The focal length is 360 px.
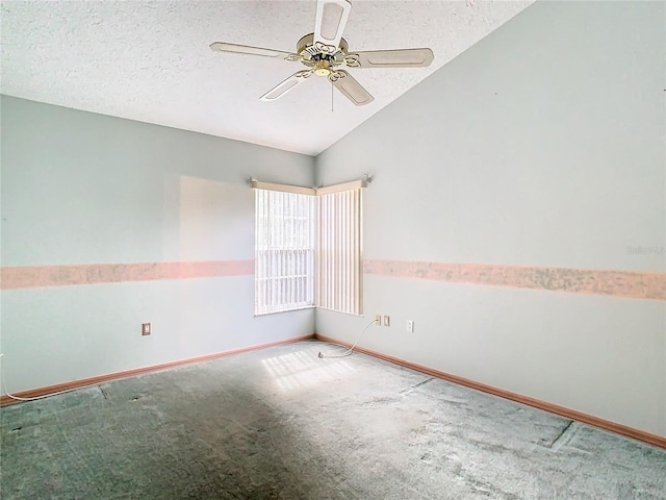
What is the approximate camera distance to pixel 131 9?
2268 mm

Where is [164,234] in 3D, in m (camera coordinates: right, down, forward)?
(-1.77, -0.16, 3.78)

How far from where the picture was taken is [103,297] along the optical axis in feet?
11.3

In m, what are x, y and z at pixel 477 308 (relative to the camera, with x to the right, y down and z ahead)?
(1.31, 0.53, 3.25)

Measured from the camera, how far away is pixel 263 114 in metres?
3.78

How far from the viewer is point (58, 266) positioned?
10.5 feet

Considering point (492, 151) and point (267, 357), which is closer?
point (492, 151)

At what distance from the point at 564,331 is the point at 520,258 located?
2.08ft

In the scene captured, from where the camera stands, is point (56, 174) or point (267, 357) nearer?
point (56, 174)

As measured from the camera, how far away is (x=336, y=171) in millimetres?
4688

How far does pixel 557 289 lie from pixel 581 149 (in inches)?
41.6

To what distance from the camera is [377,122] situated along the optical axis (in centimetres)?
412

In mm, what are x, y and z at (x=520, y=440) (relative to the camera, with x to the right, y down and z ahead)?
(1250, 1264, 2385)

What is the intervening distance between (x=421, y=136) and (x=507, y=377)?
7.87 feet

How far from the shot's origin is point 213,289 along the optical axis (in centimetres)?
412

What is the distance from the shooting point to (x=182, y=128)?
3.87 meters

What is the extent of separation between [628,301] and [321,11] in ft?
8.69

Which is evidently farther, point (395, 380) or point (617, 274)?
point (395, 380)

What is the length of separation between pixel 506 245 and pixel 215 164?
3175mm

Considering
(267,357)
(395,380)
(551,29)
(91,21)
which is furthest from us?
(267,357)

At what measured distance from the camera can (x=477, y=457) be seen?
2182 millimetres

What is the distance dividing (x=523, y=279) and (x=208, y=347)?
3312mm

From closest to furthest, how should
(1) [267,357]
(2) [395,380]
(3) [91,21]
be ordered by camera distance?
1. (3) [91,21]
2. (2) [395,380]
3. (1) [267,357]
